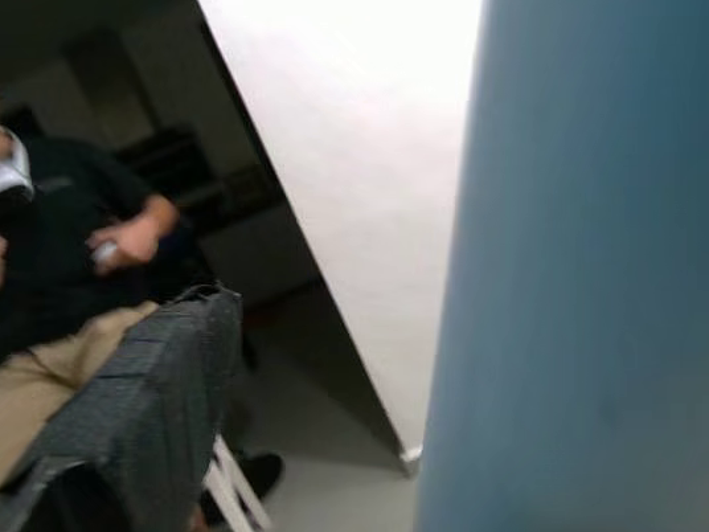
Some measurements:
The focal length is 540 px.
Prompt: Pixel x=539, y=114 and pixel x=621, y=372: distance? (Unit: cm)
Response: 3 cm

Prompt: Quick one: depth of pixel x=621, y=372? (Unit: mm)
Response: 59 mm

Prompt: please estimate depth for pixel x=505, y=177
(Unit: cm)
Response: 8 cm

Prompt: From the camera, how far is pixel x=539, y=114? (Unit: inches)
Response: 3 in

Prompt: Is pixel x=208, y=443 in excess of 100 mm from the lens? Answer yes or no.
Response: No

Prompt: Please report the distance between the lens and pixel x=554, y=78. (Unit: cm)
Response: 7 cm

